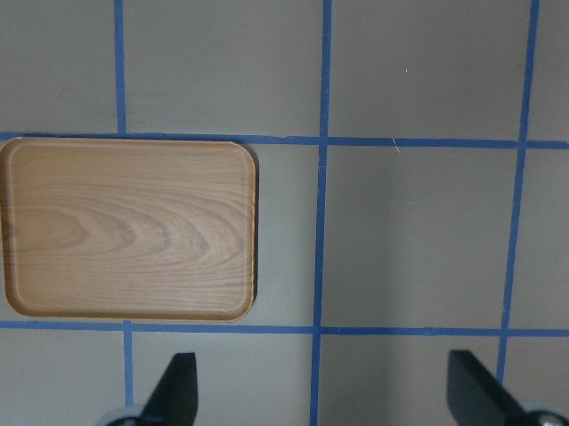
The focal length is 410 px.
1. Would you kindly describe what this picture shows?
An empty wood-grain tray sits on a grey surface marked with blue grid lines, with two dark gripper fingers visible at the bottom edge.
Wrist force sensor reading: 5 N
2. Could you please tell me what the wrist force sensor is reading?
5 N
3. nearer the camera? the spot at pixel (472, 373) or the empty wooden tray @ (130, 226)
The spot at pixel (472, 373)
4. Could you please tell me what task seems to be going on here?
No particular task is clear, as the gripper is open with nothing between its fingers and the tray is empty.
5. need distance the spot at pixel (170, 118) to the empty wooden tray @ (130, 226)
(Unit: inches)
~5.6 inches
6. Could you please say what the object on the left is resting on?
A grey surface with blue lines
